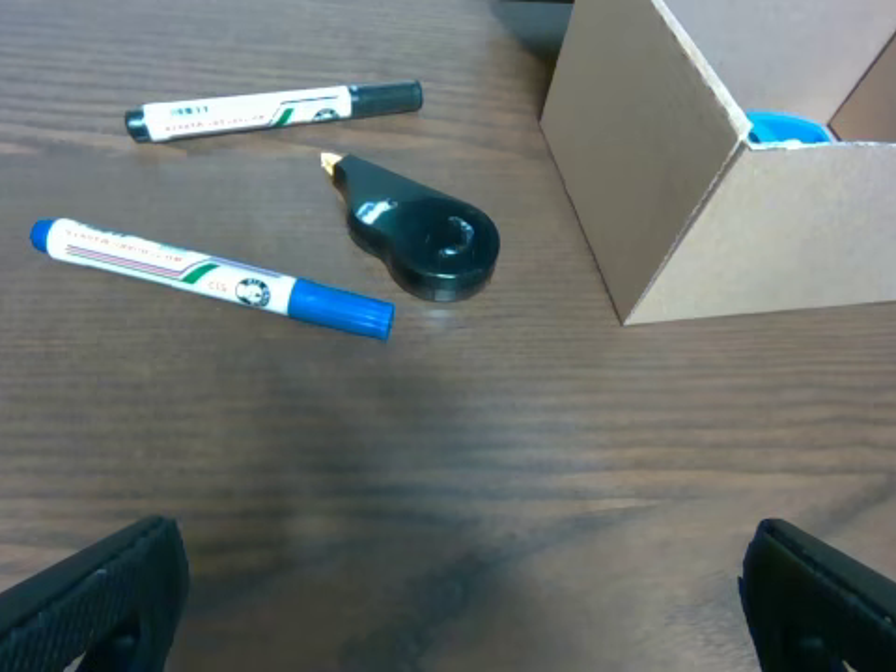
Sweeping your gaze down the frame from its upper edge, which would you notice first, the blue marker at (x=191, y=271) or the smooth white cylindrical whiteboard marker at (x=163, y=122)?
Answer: the smooth white cylindrical whiteboard marker
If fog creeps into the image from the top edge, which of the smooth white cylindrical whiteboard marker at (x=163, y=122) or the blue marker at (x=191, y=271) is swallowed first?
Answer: the smooth white cylindrical whiteboard marker
